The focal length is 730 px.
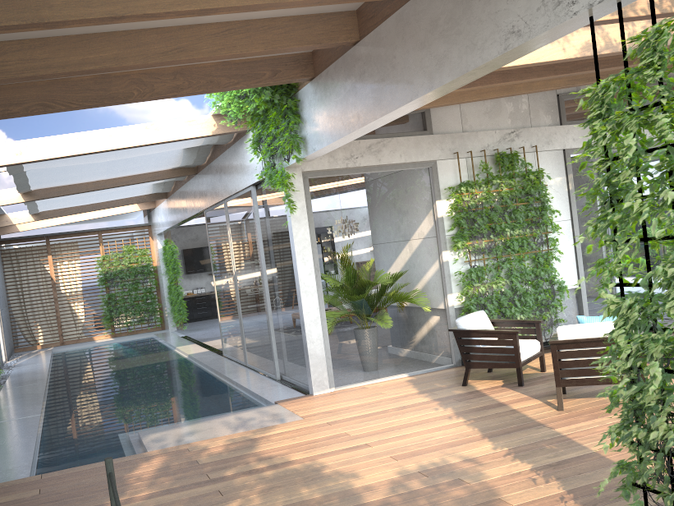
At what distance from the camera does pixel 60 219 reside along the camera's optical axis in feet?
62.5

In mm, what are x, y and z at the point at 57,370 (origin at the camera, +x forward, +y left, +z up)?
(14961, 5769, -2436)

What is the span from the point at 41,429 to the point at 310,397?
3499 millimetres

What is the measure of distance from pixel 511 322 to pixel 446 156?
2306 mm

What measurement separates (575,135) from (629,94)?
6.83 meters

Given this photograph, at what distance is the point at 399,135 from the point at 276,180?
1.80m

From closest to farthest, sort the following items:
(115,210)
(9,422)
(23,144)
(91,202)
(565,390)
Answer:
(565,390), (23,144), (9,422), (91,202), (115,210)

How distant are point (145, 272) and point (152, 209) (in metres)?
1.80

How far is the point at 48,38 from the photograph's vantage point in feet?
17.6

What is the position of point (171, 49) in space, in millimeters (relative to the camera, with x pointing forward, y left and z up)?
(5661, 1280, 1567)

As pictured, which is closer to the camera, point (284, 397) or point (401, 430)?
point (401, 430)

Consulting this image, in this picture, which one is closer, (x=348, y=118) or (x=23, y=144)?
(x=348, y=118)

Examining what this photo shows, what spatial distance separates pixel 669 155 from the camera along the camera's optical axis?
338cm

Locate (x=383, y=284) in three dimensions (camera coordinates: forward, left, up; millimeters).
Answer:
(9028, -581, -393)

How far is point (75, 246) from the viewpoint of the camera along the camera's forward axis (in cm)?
2098

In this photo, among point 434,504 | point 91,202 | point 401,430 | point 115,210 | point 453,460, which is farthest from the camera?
point 115,210

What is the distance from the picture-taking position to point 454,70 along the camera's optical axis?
484cm

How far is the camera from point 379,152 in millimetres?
9017

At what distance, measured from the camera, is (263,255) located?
10.1 m

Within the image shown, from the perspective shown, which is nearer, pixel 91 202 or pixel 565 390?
pixel 565 390

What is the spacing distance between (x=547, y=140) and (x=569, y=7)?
20.9ft

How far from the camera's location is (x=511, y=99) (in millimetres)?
9759

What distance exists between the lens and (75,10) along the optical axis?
4.35m
